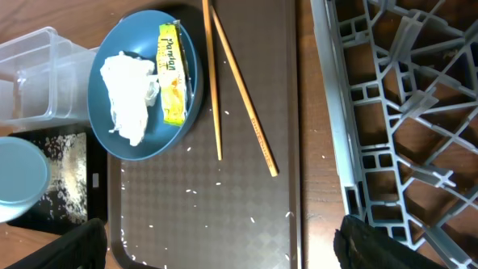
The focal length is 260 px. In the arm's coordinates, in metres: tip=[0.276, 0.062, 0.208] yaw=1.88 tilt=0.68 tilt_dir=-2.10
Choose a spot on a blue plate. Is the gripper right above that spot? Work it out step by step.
Blue plate: at (132, 37)
Going straight down, the gripper lands at: (313, 186)
Gap right in the image ≈ -0.246 m
Gap up in the image ≈ 0.209 m
Image right, in the arm's axes = (cos(yaw), sin(yaw)) = (cos(1.88), sin(1.88)) = (-0.304, 0.953)
Image up, in the arm's axes = (-sin(yaw), cos(yaw)) = (-0.953, -0.304)
Move = gap right · image right + gap up · image up = -0.246 · (-0.304, 0.953) + 0.209 · (-0.953, -0.304) = (-0.124, -0.298) m
New position = tip + move = (0.276, 0.062) + (-0.124, -0.298) = (0.152, -0.236) m
Distance to move = √((-0.124)² + (-0.298)²) = 0.323 m
Lined up (within 0.02 m)? 0.323 ≥ 0.02, so no
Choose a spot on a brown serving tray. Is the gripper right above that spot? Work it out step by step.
Brown serving tray: at (211, 233)
Going straight down, the gripper lands at: (313, 186)
Gap right in the image ≈ -0.126 m
Gap up in the image ≈ -0.068 m
Image right, in the arm's axes = (cos(yaw), sin(yaw)) = (cos(1.88), sin(1.88)) = (-0.304, 0.953)
Image up, in the arm's axes = (-sin(yaw), cos(yaw)) = (-0.953, -0.304)
Move = gap right · image right + gap up · image up = -0.126 · (-0.304, 0.953) + (-0.068) · (-0.953, -0.304) = (0.103, -0.099) m
New position = tip + move = (0.276, 0.062) + (0.103, -0.099) = (0.379, -0.037) m
Distance to move = √(0.103² + (-0.099)²) = 0.143 m
Lined up (within 0.02 m)? 0.143 ≥ 0.02, so no
